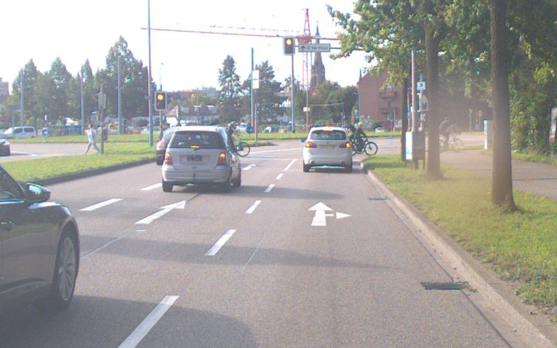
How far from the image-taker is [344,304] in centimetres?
869

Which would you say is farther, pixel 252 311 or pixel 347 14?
pixel 347 14

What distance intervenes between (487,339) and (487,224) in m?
6.88

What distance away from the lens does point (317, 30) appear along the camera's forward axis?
5139cm

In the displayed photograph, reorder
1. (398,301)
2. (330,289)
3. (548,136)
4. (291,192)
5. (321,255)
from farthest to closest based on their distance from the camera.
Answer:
(548,136) > (291,192) > (321,255) > (330,289) > (398,301)

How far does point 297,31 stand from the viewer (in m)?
51.3

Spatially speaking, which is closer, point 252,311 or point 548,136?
point 252,311

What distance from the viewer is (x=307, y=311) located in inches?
334

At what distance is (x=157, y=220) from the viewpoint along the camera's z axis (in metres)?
16.8

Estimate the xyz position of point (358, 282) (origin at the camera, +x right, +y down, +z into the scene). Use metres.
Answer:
(0.84, 1.08, 10.01)

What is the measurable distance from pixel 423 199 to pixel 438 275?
8.75 metres

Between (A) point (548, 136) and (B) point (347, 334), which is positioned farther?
(A) point (548, 136)

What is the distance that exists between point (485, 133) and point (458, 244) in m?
36.9

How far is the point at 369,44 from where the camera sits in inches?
1298

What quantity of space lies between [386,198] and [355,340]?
51.3 ft

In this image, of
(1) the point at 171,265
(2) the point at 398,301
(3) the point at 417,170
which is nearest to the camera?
(2) the point at 398,301

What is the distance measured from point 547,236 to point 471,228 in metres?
1.13

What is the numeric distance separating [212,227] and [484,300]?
748 cm

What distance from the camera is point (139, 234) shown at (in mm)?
14553

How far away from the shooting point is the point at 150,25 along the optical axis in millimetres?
55302

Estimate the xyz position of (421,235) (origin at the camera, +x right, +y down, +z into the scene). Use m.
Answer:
(2.20, 0.90, 14.60)

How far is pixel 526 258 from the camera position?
34.2 feet

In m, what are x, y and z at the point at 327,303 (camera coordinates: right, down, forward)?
(0.46, 1.14, 8.88)
